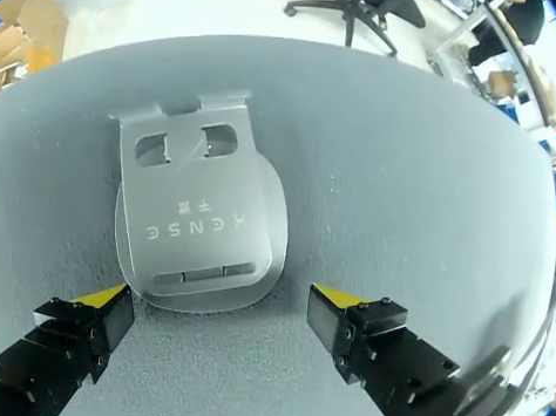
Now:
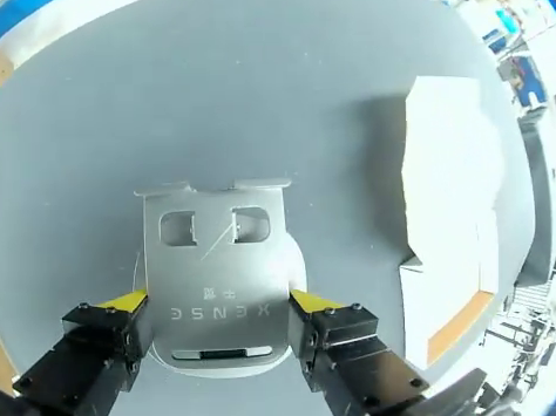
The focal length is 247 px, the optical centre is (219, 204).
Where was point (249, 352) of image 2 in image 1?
moved
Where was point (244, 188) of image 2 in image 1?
moved
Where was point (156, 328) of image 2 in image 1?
moved
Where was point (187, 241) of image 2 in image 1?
moved
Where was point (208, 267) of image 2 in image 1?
moved
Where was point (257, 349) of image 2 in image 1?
moved
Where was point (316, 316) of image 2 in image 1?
on the gripper
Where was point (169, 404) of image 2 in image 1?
out of view
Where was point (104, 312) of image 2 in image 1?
on the gripper
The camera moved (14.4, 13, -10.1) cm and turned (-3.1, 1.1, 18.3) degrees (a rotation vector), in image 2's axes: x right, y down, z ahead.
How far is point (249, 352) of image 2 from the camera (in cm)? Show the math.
Same point in image 1: it moved, so can't triangulate
Estimated depth ~ 10.0 cm
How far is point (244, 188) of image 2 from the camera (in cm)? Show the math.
Same point in image 1: it moved, so can't triangulate
Estimated depth ~ 10.7 cm
